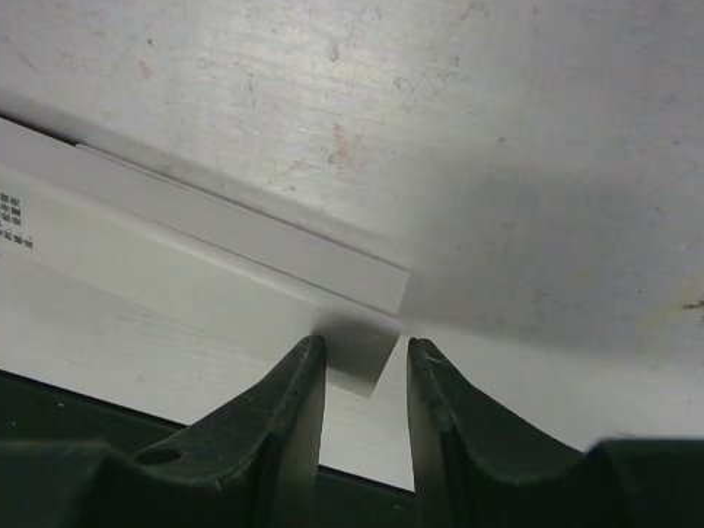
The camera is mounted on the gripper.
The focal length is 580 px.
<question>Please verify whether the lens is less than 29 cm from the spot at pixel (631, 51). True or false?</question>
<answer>True</answer>
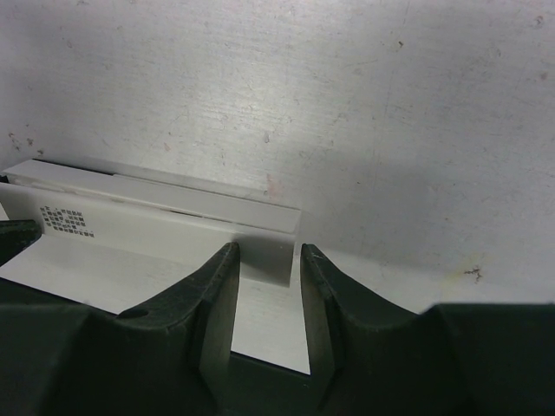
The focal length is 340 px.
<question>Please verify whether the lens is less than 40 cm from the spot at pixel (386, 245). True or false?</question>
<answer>True</answer>
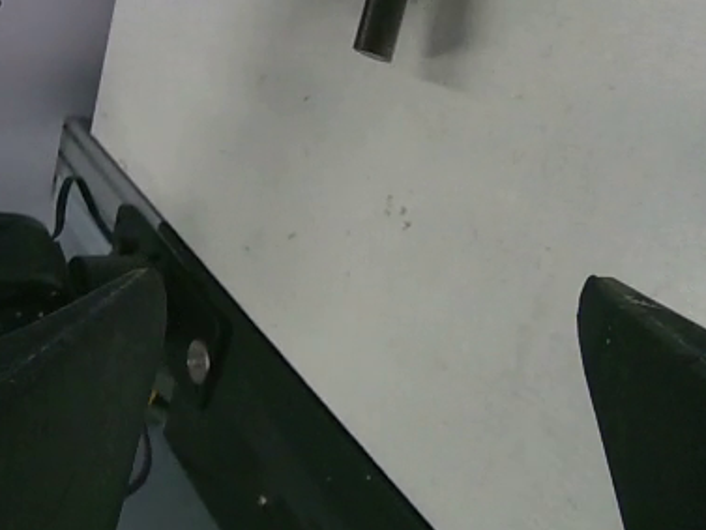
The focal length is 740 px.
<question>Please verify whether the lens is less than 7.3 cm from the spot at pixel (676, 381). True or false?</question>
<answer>False</answer>
